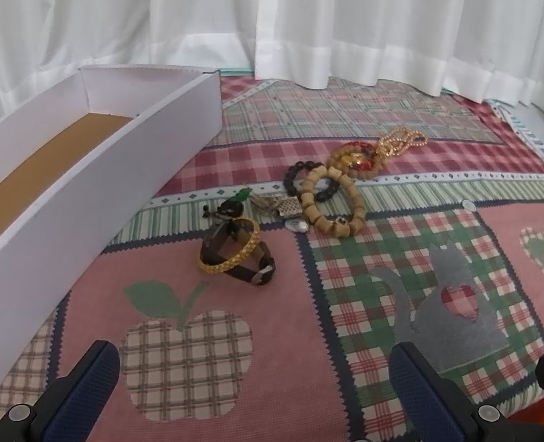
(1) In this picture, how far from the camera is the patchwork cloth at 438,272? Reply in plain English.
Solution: The camera is 29.7 centimetres from the patchwork cloth at 438,272.
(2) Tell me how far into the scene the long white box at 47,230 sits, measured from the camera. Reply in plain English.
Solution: The depth is 22.3 centimetres.
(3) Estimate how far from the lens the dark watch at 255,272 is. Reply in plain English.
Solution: 27.1 centimetres from the camera.
